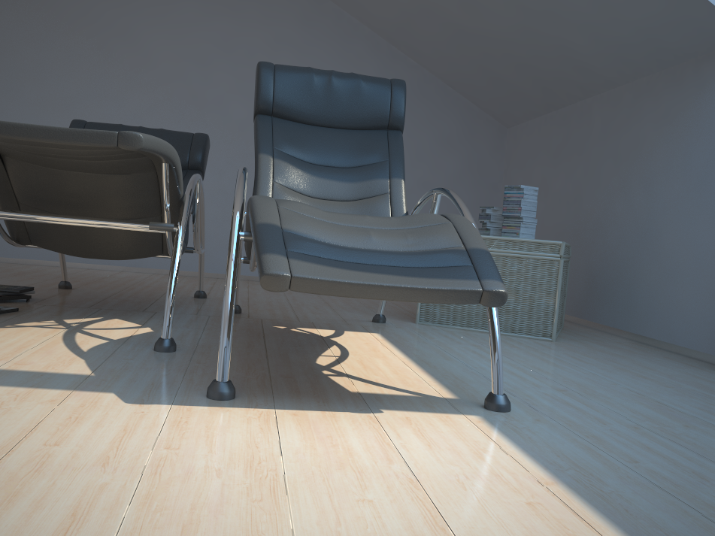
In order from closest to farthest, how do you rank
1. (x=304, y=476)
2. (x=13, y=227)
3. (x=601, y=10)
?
(x=304, y=476) < (x=13, y=227) < (x=601, y=10)

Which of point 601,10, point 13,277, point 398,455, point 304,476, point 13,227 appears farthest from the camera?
point 13,277

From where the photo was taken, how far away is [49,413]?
58.2 inches

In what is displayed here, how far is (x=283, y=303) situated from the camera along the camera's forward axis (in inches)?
161

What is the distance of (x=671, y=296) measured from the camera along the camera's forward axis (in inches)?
135

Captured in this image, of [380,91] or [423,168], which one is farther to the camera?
[423,168]

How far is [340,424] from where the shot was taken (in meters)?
1.59

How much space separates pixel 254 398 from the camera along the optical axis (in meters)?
1.76

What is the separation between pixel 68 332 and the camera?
8.13 ft

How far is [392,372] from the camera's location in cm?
225

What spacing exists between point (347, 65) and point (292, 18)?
0.58m

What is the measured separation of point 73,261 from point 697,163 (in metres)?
4.47

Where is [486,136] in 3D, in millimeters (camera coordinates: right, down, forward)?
(1131, -1150, 5811)

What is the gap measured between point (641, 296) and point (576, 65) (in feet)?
4.96

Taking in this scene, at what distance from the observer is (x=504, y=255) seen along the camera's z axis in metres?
3.47

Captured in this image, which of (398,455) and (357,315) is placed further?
(357,315)

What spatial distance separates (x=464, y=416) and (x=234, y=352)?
0.94 metres

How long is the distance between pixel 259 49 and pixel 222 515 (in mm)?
4958

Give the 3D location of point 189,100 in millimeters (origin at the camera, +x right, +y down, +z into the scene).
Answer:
(-1354, -1355, 5393)

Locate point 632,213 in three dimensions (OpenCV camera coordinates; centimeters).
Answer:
(159, -31, 383)

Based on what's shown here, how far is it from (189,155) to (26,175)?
1221 millimetres

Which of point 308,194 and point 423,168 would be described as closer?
point 308,194

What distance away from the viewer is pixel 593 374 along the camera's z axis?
2541 millimetres
